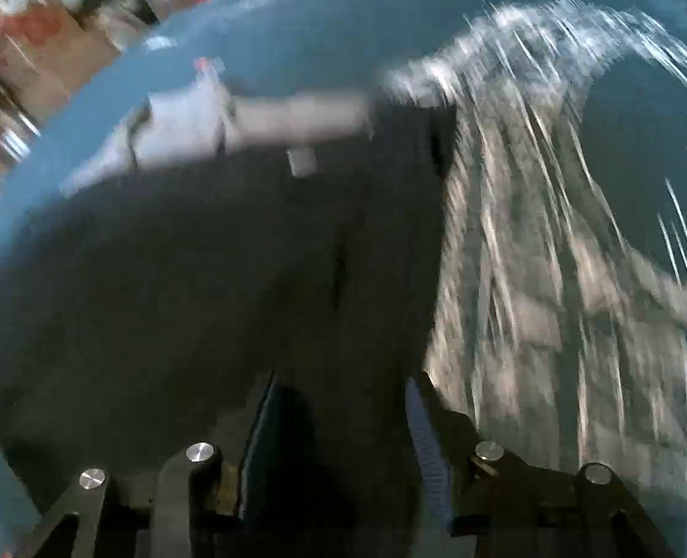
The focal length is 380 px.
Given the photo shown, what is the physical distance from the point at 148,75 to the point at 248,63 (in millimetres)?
269

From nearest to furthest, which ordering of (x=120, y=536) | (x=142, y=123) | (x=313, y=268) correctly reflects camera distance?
(x=120, y=536) < (x=313, y=268) < (x=142, y=123)

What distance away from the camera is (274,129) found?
0.237m

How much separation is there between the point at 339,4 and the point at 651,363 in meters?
0.432

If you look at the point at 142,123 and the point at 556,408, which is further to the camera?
the point at 142,123

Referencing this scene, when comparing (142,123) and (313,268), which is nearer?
(313,268)

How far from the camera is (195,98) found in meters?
0.315

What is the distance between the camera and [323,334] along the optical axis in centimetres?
14.5

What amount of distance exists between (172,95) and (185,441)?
0.371 m

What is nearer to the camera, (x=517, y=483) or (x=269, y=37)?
(x=517, y=483)

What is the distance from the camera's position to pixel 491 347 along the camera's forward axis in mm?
119

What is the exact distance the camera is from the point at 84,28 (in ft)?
3.902

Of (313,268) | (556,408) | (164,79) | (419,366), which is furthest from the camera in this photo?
(164,79)

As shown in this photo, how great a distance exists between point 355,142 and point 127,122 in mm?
314

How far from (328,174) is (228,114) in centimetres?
14.0

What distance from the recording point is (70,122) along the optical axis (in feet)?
1.768

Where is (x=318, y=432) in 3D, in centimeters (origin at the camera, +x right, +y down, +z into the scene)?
(-0.9, 5.4, 12.4)

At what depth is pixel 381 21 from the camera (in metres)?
0.273

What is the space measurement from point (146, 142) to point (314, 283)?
10.24 inches

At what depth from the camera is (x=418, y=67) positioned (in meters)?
0.214

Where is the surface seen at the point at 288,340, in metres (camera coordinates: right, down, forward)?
(-0.022, 0.025, 0.148)

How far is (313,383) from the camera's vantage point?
0.135m

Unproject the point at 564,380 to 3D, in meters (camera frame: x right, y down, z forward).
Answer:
(0.071, 0.032, 0.103)
